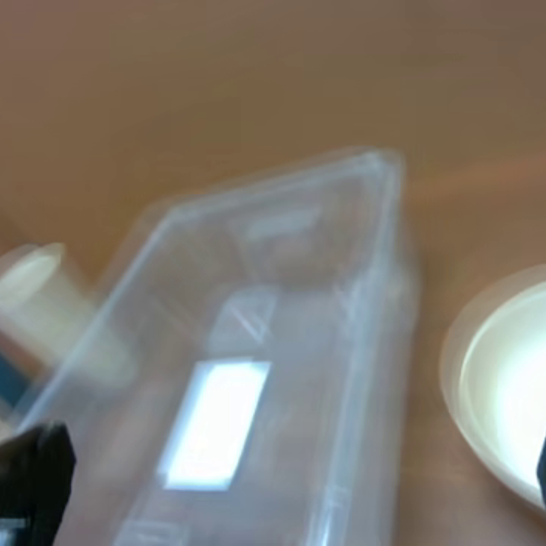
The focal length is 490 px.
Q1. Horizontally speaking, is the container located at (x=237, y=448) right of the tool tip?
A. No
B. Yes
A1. A

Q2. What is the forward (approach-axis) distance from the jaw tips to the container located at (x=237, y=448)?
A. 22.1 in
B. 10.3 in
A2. B

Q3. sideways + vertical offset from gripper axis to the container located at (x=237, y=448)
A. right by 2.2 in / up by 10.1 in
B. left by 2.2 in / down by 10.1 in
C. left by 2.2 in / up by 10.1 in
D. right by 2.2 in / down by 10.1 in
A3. B

